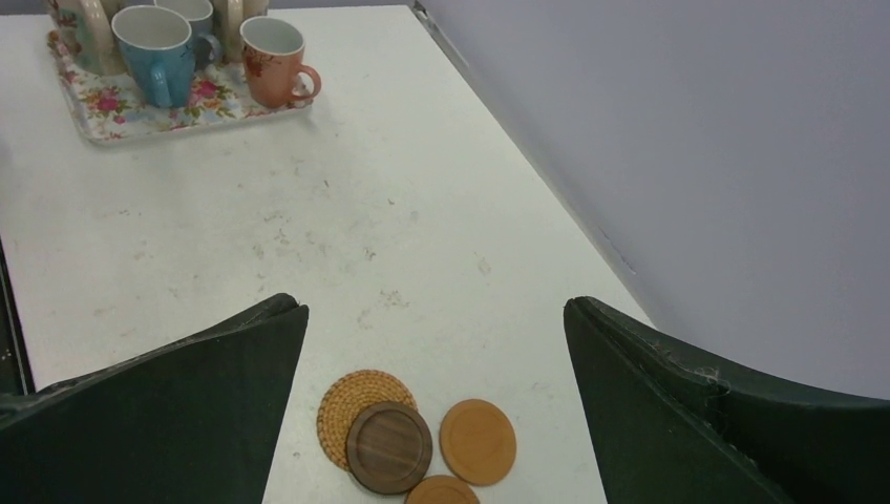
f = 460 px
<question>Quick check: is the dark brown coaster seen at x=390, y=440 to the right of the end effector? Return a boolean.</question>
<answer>false</answer>
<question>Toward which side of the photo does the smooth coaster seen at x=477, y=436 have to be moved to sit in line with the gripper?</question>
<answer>left</answer>
